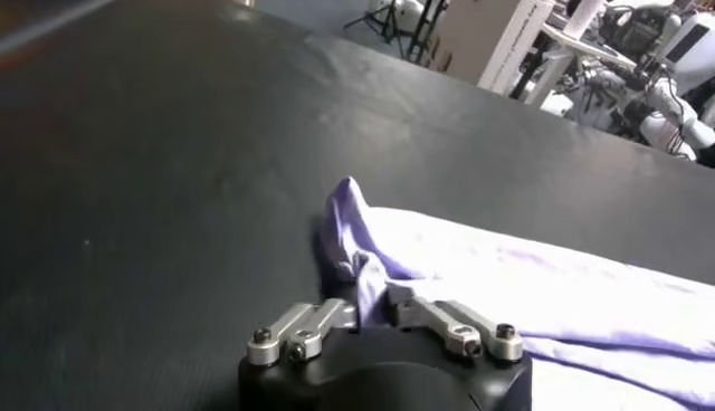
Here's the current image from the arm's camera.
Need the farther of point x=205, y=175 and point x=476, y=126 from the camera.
point x=476, y=126
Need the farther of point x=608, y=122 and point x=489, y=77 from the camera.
point x=608, y=122
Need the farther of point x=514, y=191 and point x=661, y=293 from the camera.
point x=514, y=191
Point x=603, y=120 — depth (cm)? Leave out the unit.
350.5
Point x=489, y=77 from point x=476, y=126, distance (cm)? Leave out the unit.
93.2
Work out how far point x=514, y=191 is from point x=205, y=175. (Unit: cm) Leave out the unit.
30.8
